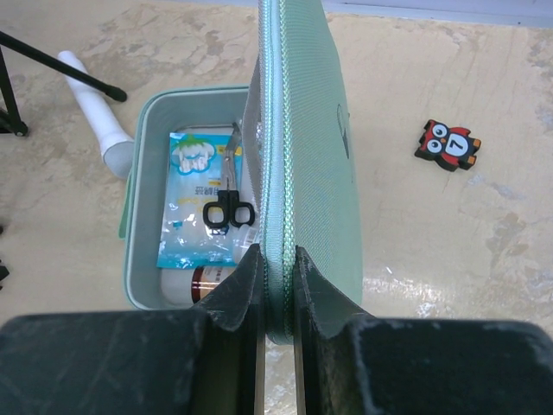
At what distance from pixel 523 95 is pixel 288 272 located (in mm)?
498

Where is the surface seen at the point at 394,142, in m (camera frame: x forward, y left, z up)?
(0.447, -0.146, 0.093)

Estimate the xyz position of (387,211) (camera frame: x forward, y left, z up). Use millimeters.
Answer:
(421, -129, 2)

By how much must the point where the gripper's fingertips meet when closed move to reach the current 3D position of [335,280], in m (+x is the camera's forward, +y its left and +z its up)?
(0.043, -0.031, -0.020)

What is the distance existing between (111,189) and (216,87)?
0.201 metres

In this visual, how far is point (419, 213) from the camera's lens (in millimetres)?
418

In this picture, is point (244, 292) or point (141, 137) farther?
point (141, 137)

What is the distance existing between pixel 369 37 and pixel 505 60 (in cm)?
19.2

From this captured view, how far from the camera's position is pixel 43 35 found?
536 millimetres

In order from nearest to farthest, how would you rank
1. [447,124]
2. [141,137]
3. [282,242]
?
[282,242], [141,137], [447,124]

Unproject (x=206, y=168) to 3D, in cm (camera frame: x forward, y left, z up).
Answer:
(42.6, 9.6, 5.6)

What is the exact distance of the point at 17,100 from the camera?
1.651 ft

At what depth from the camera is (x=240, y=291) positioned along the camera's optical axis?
9.2 cm

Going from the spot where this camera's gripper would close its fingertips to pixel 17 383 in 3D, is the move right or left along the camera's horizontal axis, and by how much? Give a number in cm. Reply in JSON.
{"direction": "left", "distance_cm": 2.2}

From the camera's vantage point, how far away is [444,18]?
506 mm

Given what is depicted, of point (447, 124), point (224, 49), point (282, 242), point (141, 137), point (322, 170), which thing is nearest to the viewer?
point (282, 242)

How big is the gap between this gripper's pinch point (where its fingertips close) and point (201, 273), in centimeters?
23.7

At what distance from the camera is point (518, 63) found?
46.8 cm

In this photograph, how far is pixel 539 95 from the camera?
1.483 feet

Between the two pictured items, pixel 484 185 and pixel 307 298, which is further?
pixel 484 185

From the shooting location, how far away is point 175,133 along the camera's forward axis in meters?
0.442

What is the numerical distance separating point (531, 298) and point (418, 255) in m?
0.132

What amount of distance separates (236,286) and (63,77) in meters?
0.570

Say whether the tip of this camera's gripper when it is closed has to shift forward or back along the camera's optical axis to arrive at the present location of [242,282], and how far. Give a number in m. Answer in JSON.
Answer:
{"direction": "back", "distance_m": 0.050}

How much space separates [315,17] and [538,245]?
1.261ft

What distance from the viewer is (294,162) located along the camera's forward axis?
133mm

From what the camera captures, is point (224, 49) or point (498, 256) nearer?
point (498, 256)
